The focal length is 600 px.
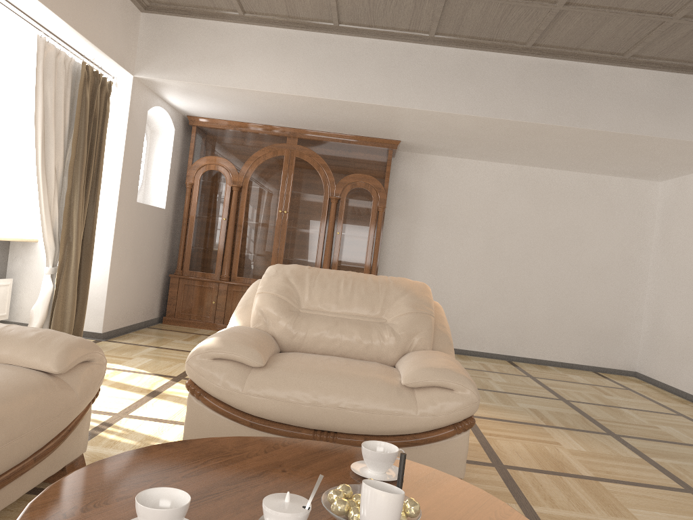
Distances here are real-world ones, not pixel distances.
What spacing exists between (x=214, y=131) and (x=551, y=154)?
3.61 meters

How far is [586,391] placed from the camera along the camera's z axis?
222 inches

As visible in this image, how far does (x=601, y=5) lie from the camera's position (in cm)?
411

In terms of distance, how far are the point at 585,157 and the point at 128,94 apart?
4.48 m

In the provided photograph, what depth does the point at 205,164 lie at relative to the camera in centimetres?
661

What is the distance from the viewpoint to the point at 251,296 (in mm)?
3358

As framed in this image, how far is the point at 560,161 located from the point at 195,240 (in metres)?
4.09

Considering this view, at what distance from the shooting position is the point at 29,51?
4810 mm

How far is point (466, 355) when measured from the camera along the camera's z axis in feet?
23.2

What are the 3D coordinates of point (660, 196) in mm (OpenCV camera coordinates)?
(3651, -735, 6970)

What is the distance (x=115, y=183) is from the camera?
5.19m

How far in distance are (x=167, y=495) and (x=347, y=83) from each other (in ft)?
14.4

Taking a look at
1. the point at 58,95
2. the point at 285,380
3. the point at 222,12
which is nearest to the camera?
the point at 285,380

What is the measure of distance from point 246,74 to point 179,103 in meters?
1.20

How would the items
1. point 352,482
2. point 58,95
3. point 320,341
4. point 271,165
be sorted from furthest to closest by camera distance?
point 271,165 > point 58,95 > point 320,341 > point 352,482

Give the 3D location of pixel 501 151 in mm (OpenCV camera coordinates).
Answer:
(1653, -1161, 6416)

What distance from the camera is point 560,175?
23.2 ft

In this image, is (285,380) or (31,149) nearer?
(285,380)

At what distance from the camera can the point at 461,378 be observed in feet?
8.53

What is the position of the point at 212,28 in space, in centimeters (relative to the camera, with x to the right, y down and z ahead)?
(-116, -199, 516)

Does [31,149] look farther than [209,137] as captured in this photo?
No

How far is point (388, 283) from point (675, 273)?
4539 mm

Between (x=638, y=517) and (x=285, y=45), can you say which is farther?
(x=285, y=45)
